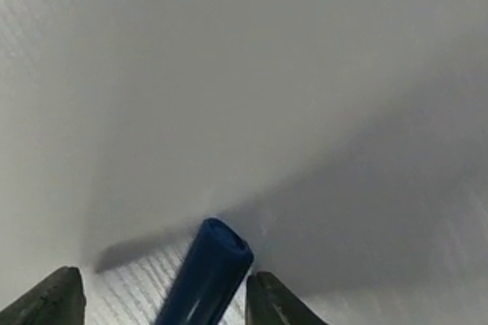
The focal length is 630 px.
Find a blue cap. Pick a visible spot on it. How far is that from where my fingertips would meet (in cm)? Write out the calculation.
Where the fingertips would meet: at (176, 279), depth ~ 14.9 cm
Blue cap: at (197, 293), depth ~ 14.4 cm
Forward = object depth - fingertip depth = 14.4 - 14.9 = -0.5 cm
Right of the fingertips ~ 0.5 cm
Down from the fingertips ~ 0.3 cm
Straight-line distance = sqrt(forward**2 + right**2 + down**2) = sqrt((-0.5)**2 + 0.5**2 + 0.3**2) = 0.8 cm
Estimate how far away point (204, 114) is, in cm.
13.4
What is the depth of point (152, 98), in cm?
13.5
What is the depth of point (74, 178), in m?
0.14
